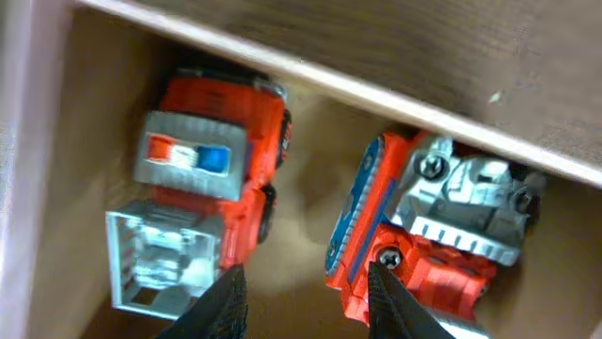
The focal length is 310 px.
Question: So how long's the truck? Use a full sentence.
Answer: Measured along its longest side, the truck is about 10.4 cm.

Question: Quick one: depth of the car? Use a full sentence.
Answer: The distance between the lens and the car is 11.8 cm.

